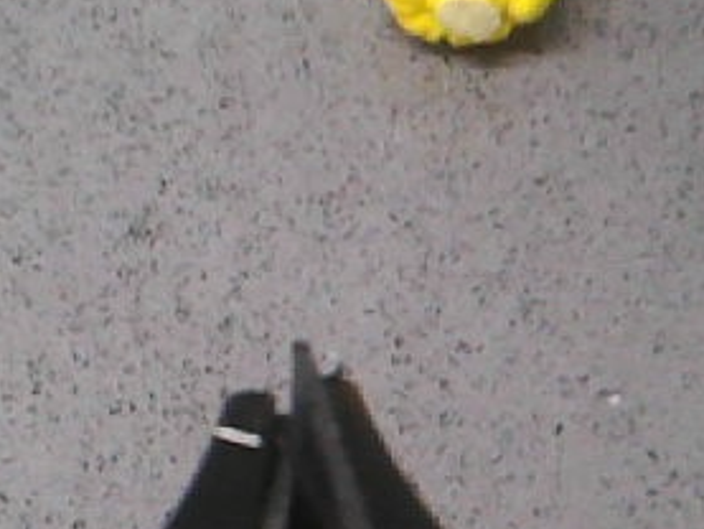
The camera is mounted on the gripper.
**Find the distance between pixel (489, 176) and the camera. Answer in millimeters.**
328

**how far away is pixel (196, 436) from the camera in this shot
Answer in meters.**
0.290

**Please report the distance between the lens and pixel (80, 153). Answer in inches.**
13.0

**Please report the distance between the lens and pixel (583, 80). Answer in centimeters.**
34.5

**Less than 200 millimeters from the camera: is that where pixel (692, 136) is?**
No

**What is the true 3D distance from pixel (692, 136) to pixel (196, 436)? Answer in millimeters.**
152

